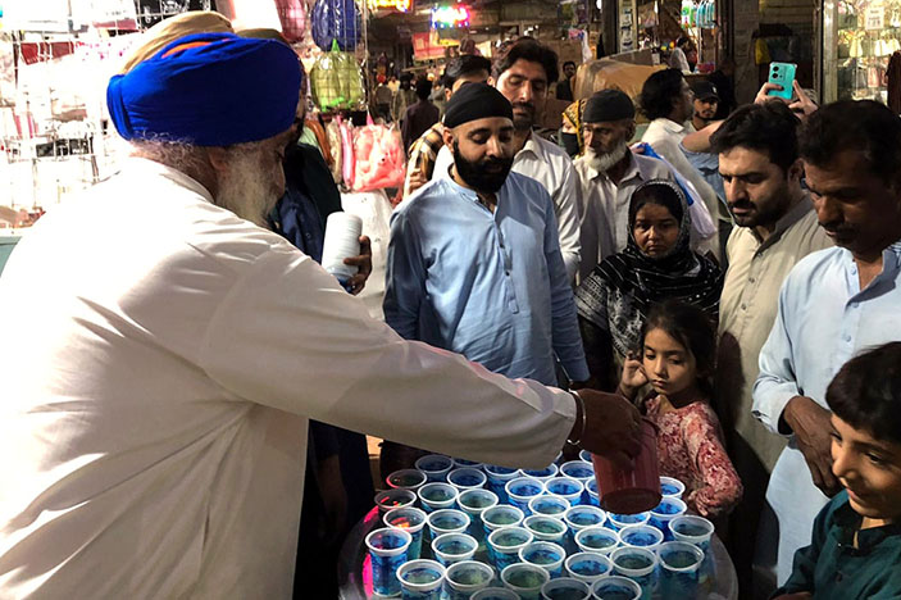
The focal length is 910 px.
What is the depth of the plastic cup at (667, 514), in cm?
196.0
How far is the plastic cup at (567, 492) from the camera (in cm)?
208.0
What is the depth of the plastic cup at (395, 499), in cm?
203.7
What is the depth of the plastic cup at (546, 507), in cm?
199.9
